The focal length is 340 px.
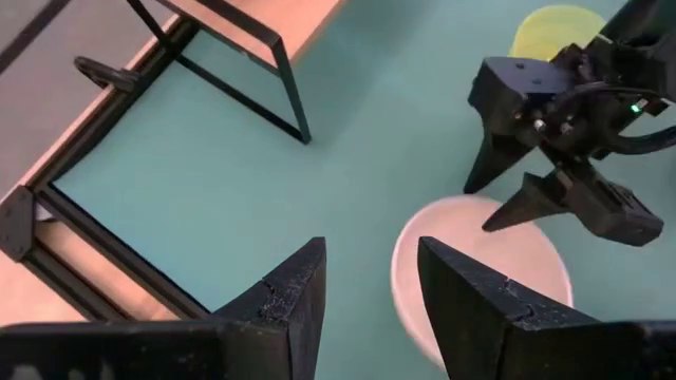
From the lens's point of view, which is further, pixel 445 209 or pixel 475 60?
pixel 475 60

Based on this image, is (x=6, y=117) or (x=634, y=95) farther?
(x=6, y=117)

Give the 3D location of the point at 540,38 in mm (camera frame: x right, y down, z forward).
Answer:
(232, -181, 394)

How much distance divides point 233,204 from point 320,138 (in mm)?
123

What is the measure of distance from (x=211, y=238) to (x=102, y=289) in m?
0.125

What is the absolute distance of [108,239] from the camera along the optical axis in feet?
1.204

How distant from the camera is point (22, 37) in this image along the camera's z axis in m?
1.229

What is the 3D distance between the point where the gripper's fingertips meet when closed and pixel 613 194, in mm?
192

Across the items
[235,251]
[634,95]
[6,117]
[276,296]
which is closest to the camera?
[276,296]

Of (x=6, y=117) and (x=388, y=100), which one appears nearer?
(x=388, y=100)

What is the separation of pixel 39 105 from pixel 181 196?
3.974ft

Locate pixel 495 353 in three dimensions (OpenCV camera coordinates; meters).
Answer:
(0.029, 0.030, 0.063)

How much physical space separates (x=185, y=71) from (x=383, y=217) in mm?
302

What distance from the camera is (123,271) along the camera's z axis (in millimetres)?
363

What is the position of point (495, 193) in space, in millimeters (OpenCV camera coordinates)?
(171, 0, 375)

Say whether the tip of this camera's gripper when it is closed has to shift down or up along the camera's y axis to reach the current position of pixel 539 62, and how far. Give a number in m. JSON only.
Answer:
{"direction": "up", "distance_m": 0.109}

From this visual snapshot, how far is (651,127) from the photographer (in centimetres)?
38.8

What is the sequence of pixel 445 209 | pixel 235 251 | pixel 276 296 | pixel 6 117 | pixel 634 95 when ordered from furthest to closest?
pixel 6 117 → pixel 235 251 → pixel 445 209 → pixel 634 95 → pixel 276 296

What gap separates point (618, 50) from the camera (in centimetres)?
21.5

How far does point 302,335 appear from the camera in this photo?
7.1 centimetres

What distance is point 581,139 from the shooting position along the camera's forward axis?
224mm

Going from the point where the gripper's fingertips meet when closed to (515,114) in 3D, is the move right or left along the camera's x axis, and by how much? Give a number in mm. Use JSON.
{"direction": "right", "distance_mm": 100}

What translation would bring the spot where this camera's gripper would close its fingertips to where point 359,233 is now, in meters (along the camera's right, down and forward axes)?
(0.010, 0.024, 0.261)

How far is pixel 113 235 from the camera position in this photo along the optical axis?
1.223ft

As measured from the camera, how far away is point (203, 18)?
0.812ft

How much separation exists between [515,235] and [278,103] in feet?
0.958

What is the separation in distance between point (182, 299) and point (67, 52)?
1.343 metres
